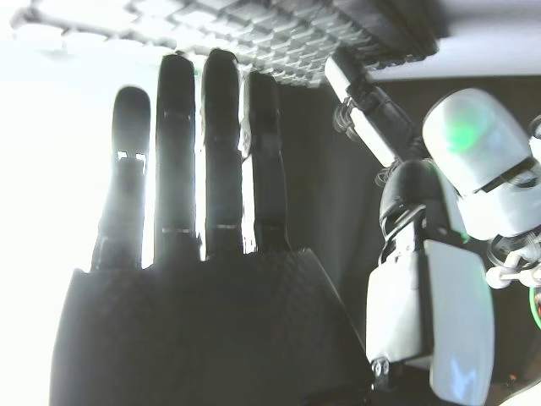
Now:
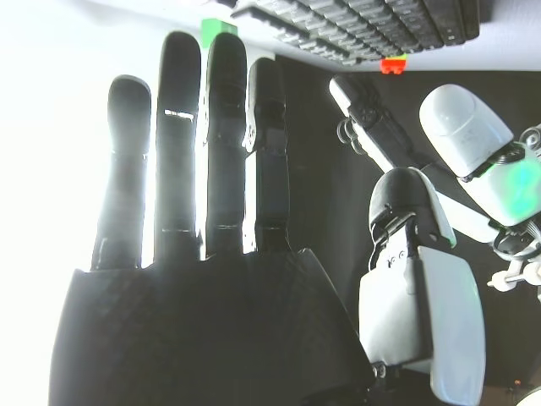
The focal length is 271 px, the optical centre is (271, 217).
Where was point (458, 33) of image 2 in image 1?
[415, 51]
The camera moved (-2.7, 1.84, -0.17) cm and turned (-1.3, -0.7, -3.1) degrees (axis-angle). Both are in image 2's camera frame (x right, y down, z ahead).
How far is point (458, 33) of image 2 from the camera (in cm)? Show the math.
Match in image 1: (415, 51)
Lens distortion: too large to triangulate
Depth by eye ~ 20.6 cm
